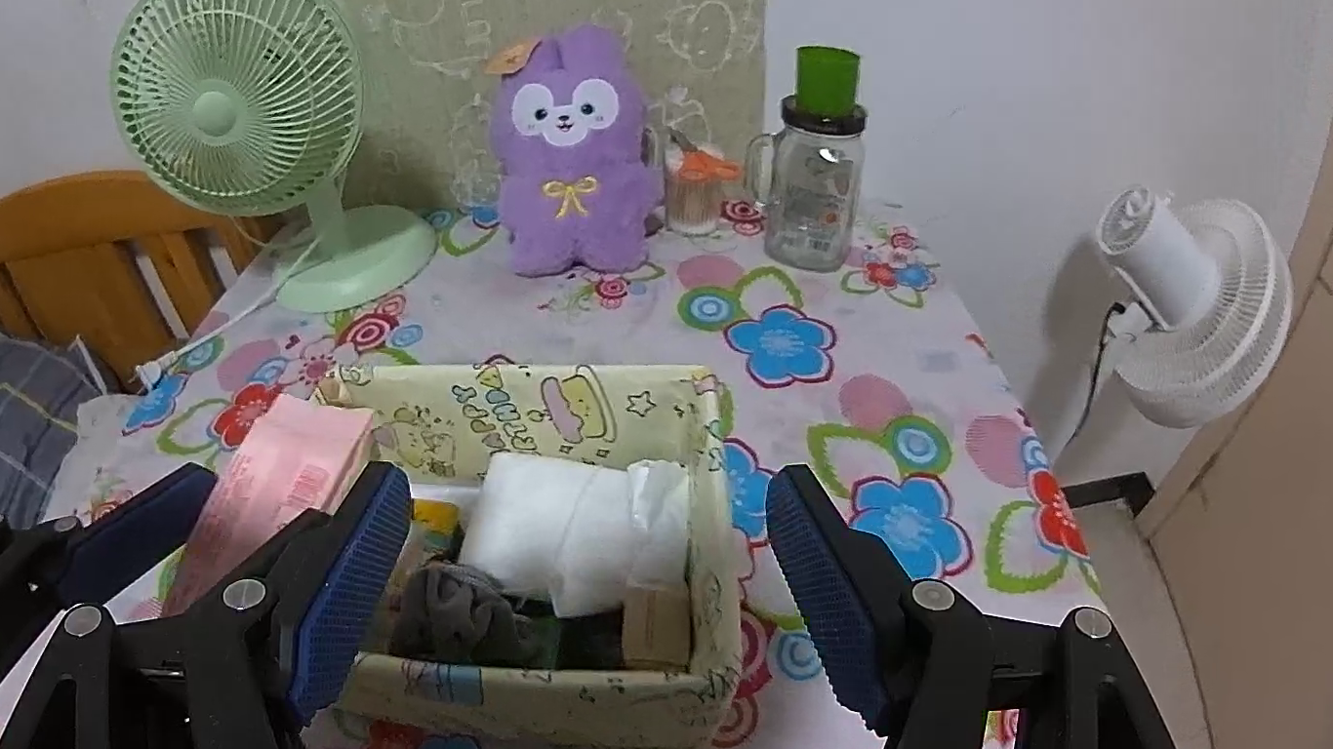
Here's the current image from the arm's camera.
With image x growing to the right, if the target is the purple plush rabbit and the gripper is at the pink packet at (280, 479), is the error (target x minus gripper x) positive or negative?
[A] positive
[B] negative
A
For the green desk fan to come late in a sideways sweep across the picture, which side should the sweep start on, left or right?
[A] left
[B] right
B
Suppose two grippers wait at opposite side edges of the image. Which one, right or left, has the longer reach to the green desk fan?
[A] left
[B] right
B
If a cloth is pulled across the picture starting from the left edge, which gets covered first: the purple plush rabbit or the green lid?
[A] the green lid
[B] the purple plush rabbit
B
